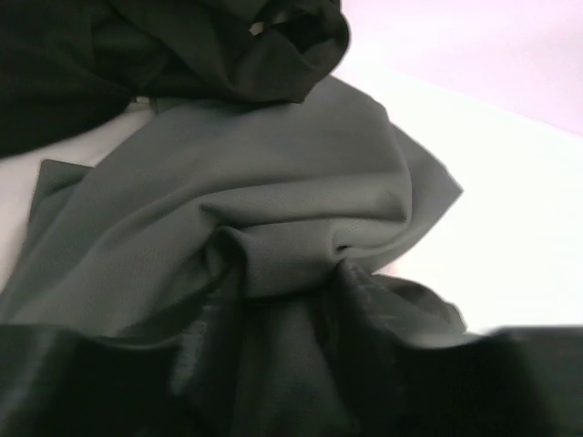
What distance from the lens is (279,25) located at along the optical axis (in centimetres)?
18.2

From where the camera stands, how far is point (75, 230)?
146 millimetres

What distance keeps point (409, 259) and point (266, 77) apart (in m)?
0.30

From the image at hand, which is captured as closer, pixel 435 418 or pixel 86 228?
pixel 435 418

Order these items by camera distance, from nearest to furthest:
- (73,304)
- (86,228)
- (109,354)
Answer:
(109,354) → (73,304) → (86,228)

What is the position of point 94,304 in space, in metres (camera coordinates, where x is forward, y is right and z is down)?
(0.126, -0.071, 0.030)

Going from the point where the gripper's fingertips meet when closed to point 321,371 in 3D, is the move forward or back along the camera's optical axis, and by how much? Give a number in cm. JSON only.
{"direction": "back", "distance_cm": 2.6}

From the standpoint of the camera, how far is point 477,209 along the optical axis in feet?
1.54

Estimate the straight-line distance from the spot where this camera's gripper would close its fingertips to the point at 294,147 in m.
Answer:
0.06

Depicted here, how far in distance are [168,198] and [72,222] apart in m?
0.04

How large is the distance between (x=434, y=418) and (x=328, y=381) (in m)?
0.06

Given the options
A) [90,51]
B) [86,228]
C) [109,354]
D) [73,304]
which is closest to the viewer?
[109,354]

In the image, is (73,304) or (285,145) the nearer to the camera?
(73,304)

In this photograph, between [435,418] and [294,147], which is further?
[294,147]

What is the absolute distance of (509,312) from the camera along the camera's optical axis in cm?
48.4

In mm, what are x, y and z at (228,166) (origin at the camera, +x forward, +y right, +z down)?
(159, -30, -25)

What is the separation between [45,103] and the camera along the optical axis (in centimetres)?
16.8

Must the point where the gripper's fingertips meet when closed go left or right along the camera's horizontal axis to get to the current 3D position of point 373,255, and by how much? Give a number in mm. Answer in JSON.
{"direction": "right", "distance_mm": 38}

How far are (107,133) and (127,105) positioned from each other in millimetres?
21

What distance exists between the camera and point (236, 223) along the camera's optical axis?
14.1cm

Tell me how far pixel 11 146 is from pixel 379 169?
0.18 meters

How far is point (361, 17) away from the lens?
336 mm

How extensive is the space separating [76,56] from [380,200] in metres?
0.16

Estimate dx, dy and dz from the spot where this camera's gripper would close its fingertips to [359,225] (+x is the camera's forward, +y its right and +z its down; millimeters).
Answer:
(3, 30, -16)

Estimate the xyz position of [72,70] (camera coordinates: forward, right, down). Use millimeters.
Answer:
(167, -105, -72)

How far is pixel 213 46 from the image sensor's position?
175mm

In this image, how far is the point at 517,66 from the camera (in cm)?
39.7
